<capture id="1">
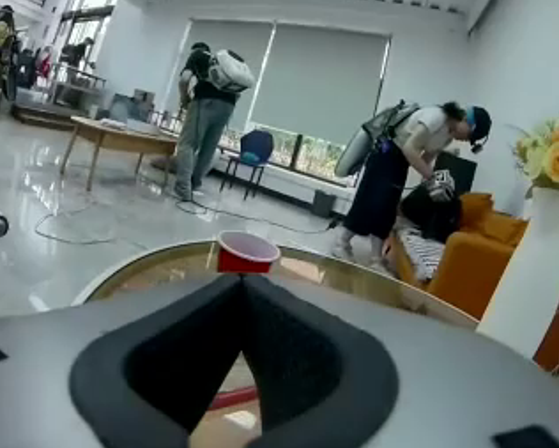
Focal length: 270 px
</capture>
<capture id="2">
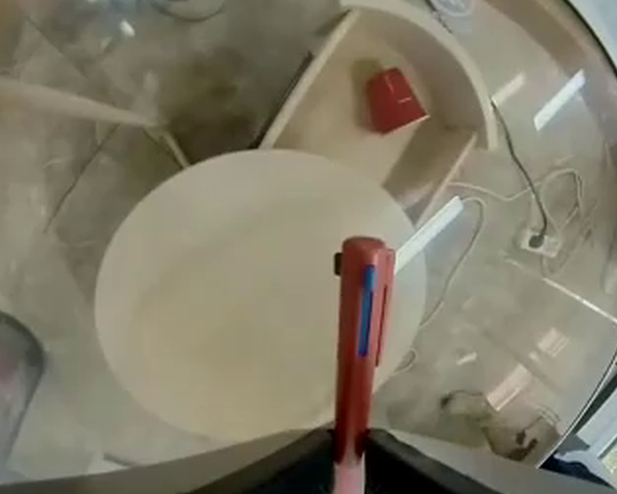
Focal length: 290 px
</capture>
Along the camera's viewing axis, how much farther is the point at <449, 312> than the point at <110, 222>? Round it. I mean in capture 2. 0.3 meters
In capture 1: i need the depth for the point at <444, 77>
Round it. 2.8 meters
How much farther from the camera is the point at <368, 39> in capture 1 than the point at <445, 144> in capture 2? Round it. 2.6 meters
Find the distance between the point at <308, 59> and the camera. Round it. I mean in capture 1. 3.3 meters
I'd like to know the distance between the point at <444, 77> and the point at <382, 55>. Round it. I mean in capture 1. 0.8 meters
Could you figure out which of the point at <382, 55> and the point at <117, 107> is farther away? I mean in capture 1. The point at <117, 107>
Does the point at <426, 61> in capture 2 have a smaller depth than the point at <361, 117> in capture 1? Yes
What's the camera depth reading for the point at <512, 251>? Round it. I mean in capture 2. 0.7 meters
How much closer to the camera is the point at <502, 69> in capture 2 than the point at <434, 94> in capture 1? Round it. 2.3 meters
